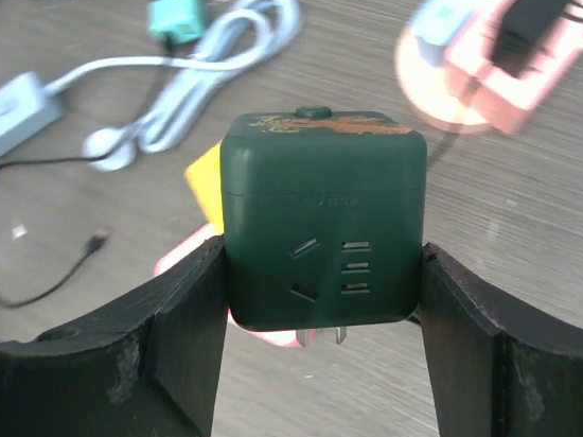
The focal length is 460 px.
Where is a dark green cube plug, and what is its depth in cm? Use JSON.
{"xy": [320, 168], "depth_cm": 11.8}
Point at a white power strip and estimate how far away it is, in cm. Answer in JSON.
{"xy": [18, 110], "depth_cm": 42.0}
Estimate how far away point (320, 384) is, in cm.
35.5
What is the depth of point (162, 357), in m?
0.084
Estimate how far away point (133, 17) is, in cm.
43.9
